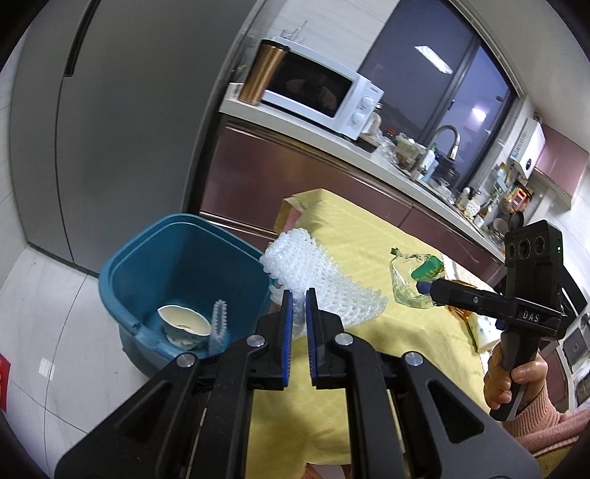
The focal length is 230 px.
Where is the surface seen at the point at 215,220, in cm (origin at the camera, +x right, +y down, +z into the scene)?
(-27.7, -6.1, 72.8)

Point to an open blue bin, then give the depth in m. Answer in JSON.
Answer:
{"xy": [121, 273], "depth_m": 0.212}

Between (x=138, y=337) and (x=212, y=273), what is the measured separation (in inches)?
7.90

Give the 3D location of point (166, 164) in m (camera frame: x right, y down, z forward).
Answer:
(-0.335, -0.189, 0.492)

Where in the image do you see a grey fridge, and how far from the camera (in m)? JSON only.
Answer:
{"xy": [129, 110], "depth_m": 0.376}

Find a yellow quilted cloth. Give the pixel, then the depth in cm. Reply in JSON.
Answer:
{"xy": [369, 243], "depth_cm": 38.9}

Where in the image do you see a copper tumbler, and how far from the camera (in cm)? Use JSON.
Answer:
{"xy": [264, 72], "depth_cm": 49.8}

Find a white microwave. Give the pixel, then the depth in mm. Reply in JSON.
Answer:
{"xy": [320, 92], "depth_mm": 687}

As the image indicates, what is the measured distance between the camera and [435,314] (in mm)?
312

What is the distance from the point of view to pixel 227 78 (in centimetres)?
46.8

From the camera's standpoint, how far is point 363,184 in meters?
0.718

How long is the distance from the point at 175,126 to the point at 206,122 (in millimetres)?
84

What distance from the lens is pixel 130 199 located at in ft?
1.725

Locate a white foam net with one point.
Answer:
(316, 269)

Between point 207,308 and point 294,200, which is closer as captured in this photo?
point 207,308

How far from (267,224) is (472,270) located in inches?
56.33

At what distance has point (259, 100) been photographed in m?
0.560

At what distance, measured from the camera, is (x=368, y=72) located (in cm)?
102.6

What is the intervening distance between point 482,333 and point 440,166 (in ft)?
5.522

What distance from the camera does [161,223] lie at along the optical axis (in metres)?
0.275

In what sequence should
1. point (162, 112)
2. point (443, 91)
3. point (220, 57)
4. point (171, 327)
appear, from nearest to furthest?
point (171, 327) < point (220, 57) < point (162, 112) < point (443, 91)

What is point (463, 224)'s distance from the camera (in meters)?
0.913

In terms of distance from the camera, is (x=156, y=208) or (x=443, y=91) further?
(x=443, y=91)
